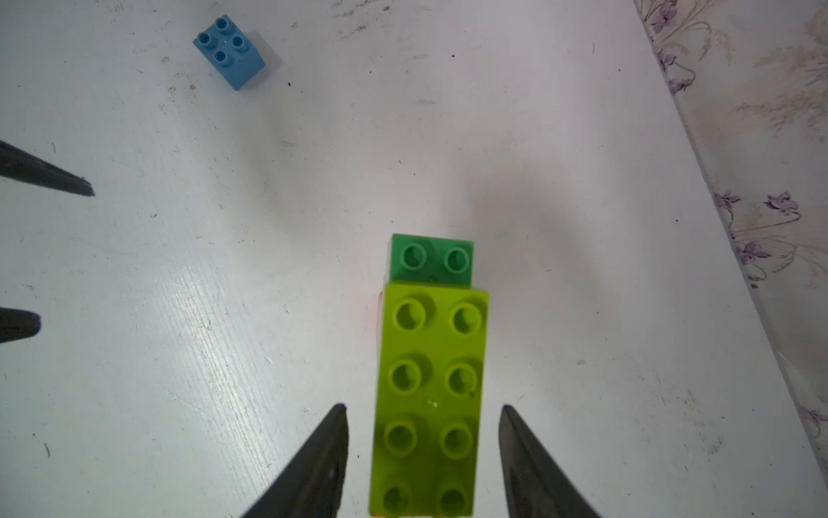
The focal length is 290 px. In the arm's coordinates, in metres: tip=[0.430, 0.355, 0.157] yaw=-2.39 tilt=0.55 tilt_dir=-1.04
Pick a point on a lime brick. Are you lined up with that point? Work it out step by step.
Lime brick: pixel (430, 385)
Going straight down, the gripper lands at: (419, 423)
Gap right in the picture ≈ 0.002 m
Gap up in the picture ≈ 0.015 m
Picture right, in the arm's axes = (cos(yaw), sin(yaw)) = (cos(-2.39), sin(-2.39)) = (-0.731, -0.683)
Picture up, in the arm's axes = (-sin(yaw), cos(yaw)) = (0.683, -0.731)
Move = gap right × picture right + gap up × picture up = 0.002 × (-0.731, -0.683) + 0.015 × (0.683, -0.731) = (0.009, -0.012) m
Target = tip + move = (0.430, 0.355) + (0.009, -0.012) = (0.439, 0.343) m
Length of the move = √(0.009² + (-0.012)²) = 0.015 m
Lined up (within 0.02 m)? 0.015 < 0.02, so yes
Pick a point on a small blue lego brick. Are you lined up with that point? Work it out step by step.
Small blue lego brick: pixel (229, 52)
Going straight down, the gripper lands at: (419, 423)
Gap right in the picture ≈ -0.128 m
Gap up in the picture ≈ 0.199 m
Picture right, in the arm's axes = (cos(yaw), sin(yaw)) = (cos(-2.39), sin(-2.39)) = (-0.731, -0.683)
Picture up, in the arm's axes = (-sin(yaw), cos(yaw)) = (0.683, -0.731)
Move = gap right × picture right + gap up × picture up = -0.128 × (-0.731, -0.683) + 0.199 × (0.683, -0.731) = (0.229, -0.058) m
Target = tip + move = (0.430, 0.355) + (0.229, -0.058) = (0.659, 0.297) m
Length of the move = √(0.229² + (-0.058)²) = 0.236 m
Lined up (within 0.02 m)? 0.236 ≥ 0.02, so no
